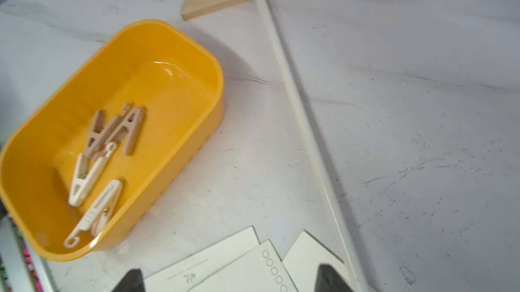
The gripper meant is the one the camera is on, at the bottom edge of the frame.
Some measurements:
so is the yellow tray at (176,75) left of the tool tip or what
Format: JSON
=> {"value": true}
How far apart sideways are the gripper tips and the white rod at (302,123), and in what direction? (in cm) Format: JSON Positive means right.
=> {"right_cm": 8.3}
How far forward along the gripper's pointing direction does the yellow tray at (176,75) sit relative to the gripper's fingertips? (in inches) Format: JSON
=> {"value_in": 12.2}
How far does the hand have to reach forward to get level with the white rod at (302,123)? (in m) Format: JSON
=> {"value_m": 0.231}
